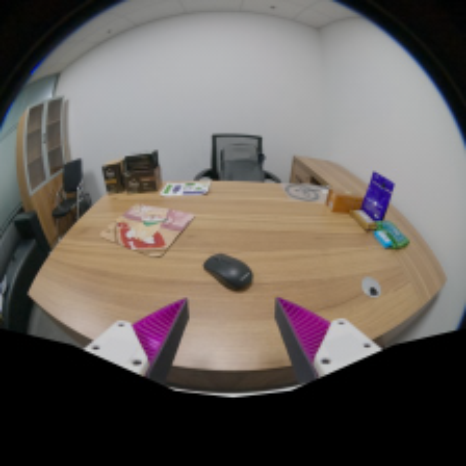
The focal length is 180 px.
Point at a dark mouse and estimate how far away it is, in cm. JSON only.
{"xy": [234, 273], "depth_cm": 34.2}
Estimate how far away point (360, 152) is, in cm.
107.9
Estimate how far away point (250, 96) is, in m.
1.43
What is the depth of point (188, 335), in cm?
26.0
